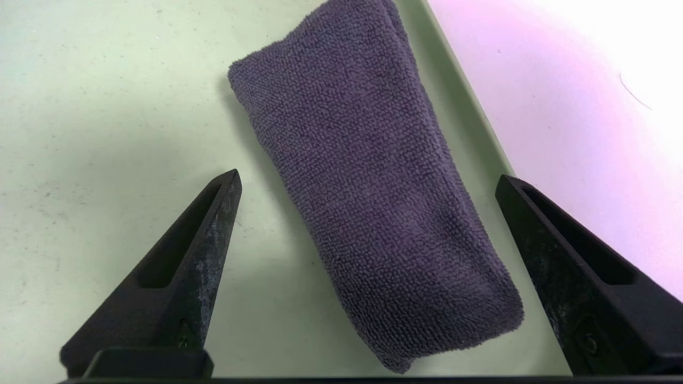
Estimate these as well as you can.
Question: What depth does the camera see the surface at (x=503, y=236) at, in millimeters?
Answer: 147 millimeters

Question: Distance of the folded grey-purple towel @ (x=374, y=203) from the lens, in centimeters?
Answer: 9.9 centimeters

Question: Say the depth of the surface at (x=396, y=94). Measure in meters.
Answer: 0.098 meters

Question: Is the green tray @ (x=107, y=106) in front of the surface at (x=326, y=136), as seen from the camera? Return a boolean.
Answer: false

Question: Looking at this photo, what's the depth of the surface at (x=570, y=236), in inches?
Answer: 3.6 inches

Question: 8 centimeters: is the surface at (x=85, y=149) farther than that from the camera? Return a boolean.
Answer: true

